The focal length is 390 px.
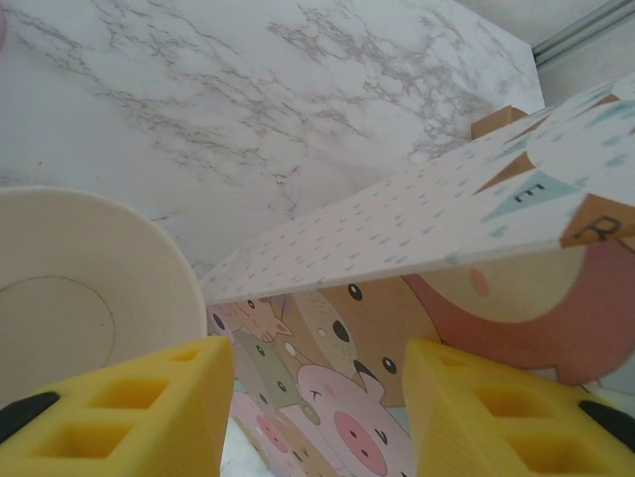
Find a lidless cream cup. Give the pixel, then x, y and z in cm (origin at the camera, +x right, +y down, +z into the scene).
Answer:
[79,298], at (-12.3, 3.2, 20.1)

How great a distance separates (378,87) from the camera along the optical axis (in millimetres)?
433

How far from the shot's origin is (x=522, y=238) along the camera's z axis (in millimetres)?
66

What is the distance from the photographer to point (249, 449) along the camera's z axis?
10.59 inches

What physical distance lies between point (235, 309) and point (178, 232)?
11.7 centimetres

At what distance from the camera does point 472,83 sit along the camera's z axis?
555 mm

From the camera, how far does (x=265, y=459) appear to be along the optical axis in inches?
10.46

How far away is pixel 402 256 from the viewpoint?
0.093 metres

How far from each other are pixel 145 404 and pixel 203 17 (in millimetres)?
338

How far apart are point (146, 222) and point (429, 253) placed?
0.300 ft

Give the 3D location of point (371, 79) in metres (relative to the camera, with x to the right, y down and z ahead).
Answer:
(0.061, -0.175, 0.430)

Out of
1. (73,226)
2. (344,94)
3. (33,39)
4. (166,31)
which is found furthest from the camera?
(344,94)

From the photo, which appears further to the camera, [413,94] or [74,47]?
[413,94]

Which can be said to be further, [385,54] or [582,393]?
[385,54]

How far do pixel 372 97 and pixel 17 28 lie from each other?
30.9 cm

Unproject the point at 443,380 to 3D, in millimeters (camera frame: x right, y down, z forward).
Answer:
(23, 26, 71)

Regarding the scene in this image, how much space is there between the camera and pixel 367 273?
9.9 centimetres

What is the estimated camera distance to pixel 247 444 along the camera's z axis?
0.882 ft
